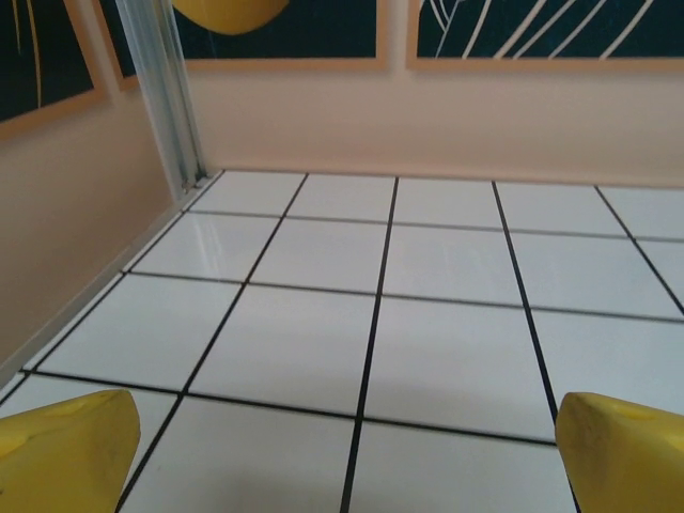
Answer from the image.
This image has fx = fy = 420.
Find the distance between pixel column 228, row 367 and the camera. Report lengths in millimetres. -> ~250 millimetres.
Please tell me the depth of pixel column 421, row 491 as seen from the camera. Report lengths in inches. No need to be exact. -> ~7 inches.
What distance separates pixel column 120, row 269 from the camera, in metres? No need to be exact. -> ~0.34 metres.
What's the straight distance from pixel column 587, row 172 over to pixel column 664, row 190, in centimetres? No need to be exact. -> ~7 centimetres.
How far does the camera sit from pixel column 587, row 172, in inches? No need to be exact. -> ~18 inches.
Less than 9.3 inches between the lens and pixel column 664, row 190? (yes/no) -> No.
